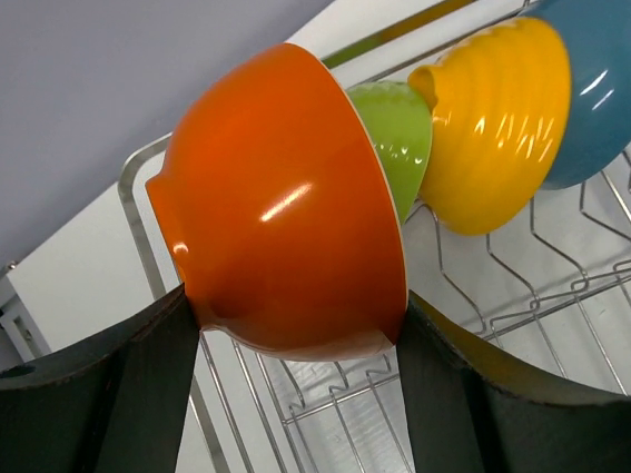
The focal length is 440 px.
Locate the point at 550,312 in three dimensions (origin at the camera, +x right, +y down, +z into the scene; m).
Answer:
(0.170, 0.055, 0.312)

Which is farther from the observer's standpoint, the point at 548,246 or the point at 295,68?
the point at 548,246

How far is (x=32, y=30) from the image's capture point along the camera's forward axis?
9.98 inches

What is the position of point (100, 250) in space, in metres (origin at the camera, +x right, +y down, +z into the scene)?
(-0.186, 0.013, 0.376)

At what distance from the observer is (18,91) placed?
27.8 cm

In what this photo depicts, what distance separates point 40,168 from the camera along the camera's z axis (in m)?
0.343

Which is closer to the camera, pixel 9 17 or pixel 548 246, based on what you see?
pixel 9 17

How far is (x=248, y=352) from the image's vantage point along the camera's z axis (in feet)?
1.118

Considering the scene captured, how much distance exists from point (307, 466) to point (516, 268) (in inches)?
8.48

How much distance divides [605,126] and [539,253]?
0.126 meters

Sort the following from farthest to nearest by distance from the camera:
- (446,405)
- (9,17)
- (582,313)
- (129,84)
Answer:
(129,84) → (582,313) → (9,17) → (446,405)

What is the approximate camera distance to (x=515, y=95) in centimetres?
20.6

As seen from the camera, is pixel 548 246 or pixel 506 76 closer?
pixel 506 76

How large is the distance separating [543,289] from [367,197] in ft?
0.855

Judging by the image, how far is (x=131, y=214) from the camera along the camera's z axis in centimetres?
25.5

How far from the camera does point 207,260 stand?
0.383ft

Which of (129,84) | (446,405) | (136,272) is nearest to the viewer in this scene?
(446,405)

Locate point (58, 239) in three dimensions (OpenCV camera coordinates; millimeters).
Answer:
(-227, 3, 384)

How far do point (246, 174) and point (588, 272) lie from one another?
29.8 centimetres

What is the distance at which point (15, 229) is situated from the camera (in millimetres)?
380

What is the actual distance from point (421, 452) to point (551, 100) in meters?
0.172

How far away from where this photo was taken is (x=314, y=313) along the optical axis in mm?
118

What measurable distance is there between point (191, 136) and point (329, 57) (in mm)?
154
